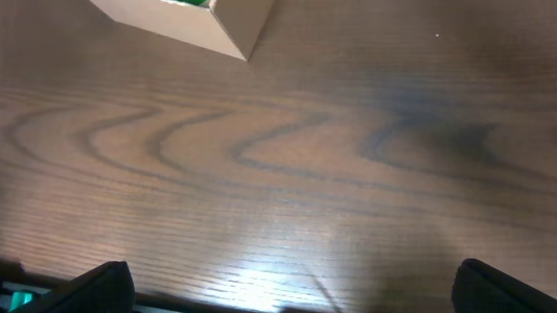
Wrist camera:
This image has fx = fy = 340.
Q1. camera to the box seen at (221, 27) distance pls
A rough figure will do.
A1. 12 inches.

Q2. I need to center on the box. Shift left or right?
A2. Left.

Q3. vertical distance from gripper axis to the box (end-effector frame)? A rough figure will do.
A3. 2 inches up.

